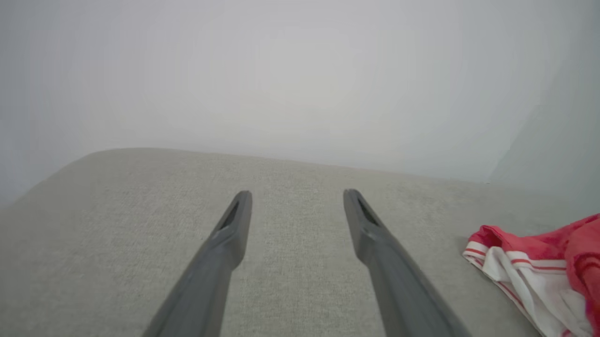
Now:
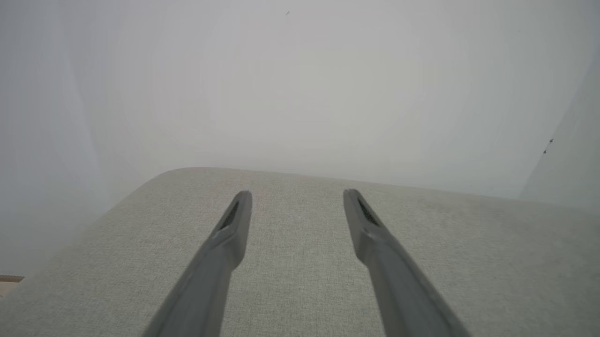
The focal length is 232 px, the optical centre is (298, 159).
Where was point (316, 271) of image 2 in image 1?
[279, 296]
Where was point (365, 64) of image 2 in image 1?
[342, 26]
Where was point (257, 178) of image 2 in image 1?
[208, 162]
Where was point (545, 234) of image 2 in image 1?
[531, 226]
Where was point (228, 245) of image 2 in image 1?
on the gripper
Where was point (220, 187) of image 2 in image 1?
[157, 176]
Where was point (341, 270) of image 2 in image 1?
[312, 291]
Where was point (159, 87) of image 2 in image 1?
[78, 43]
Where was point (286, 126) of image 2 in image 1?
[247, 98]
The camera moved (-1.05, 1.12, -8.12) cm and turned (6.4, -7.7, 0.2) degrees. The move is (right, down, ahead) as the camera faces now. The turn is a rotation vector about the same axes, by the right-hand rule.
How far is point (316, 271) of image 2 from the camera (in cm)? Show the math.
In image 1: (279, 296)
Lens distortion: small
Without the rotation = (279, 296) rotated by (-6.4, 7.7, -0.2) degrees = (311, 333)
Parallax in y = 333 - 271 = 62 px
Pixels from centre = 333 - 159 = 174 px
Depth = (focal length × move down - pixels from centre × move ahead) / parallax = (232 × 1.12 - 174 × (-8.12)) / 62 = (259.84 - (-1412.88)) / 62 = 1672.72 / 62 = 27.0 cm
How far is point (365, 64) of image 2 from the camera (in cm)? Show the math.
In image 1: (342, 26)
Lens distortion: small
Without the rotation = (342, 26) rotated by (-6.4, 7.7, -0.2) degrees = (371, 55)
Parallax in y = 55 - 64 = -9 px, too small to triangulate
Depth by eye ≈ 56.6 cm
